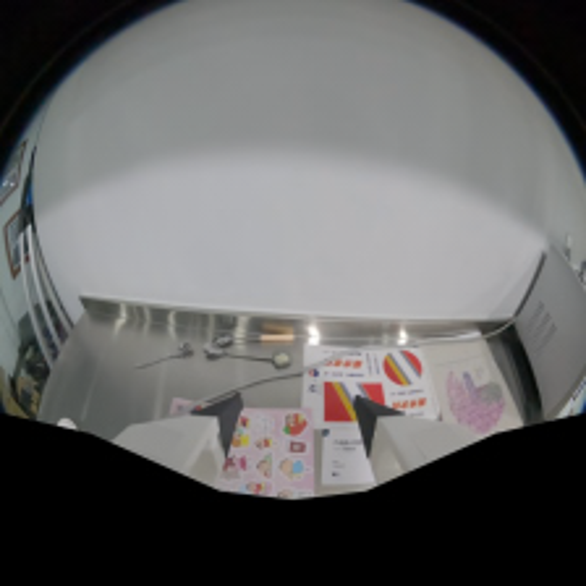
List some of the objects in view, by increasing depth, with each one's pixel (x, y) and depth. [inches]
1. white paper card: [344, 459], 9.2 in
2. pink sticker sheet: [270, 451], 9.6 in
3. red striped sticker sheet: [396, 378], 13.2 in

